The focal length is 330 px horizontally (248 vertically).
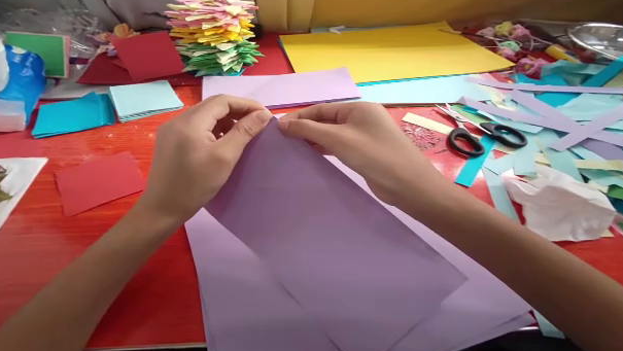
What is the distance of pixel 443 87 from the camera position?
44.1cm

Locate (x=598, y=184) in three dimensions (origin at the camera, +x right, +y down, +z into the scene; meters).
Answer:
(0.264, 0.007, 0.331)

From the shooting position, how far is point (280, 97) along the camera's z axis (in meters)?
0.404

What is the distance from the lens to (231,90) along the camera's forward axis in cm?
41.3

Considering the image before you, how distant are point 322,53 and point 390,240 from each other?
403 mm

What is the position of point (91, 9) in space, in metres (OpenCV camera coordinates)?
(-0.364, -0.361, 0.459)

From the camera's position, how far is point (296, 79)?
1.415 ft

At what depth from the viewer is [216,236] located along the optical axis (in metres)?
0.270

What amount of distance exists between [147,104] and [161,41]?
117mm

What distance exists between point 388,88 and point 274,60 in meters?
0.190

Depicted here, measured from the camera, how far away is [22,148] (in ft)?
1.118

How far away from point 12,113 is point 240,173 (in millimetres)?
309

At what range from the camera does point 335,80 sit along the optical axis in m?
0.435

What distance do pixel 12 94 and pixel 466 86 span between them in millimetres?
560

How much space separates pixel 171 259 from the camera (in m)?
0.271

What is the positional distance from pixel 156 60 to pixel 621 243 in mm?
549

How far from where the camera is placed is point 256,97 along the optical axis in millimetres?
404

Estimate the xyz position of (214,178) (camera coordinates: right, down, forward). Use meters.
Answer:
(-0.061, 0.002, 0.202)
